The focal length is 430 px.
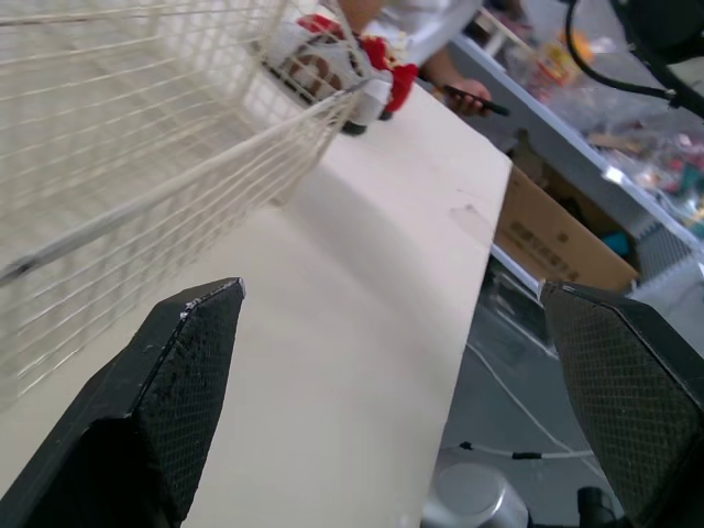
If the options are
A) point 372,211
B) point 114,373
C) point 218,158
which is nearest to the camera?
point 114,373

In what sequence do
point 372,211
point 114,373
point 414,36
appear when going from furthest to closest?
point 414,36, point 372,211, point 114,373

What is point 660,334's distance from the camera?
6.8 centimetres

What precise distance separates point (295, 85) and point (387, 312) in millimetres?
249

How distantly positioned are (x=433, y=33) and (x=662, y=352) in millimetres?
1063

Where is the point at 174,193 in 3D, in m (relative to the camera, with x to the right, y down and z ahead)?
(-0.055, -0.020, 0.131)

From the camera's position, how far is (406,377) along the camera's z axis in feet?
0.904

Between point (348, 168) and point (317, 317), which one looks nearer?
point (317, 317)

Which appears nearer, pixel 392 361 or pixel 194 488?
pixel 194 488

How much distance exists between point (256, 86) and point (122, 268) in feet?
0.919

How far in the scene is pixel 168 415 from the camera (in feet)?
0.208

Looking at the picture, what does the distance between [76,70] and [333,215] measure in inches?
7.72

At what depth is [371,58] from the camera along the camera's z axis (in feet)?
1.561

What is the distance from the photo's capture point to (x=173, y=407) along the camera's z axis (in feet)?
0.211

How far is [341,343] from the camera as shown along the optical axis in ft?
0.863

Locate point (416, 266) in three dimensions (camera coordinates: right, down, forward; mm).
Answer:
(50, 6, 362)

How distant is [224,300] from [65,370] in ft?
0.413

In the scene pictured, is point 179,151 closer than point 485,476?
Yes

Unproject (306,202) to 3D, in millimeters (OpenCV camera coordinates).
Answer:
(-38, -44, 334)

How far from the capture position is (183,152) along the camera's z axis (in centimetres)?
29.0

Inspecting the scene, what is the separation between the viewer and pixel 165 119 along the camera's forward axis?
0.297 m

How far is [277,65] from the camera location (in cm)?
41.6

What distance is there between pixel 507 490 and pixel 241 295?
39.3 centimetres
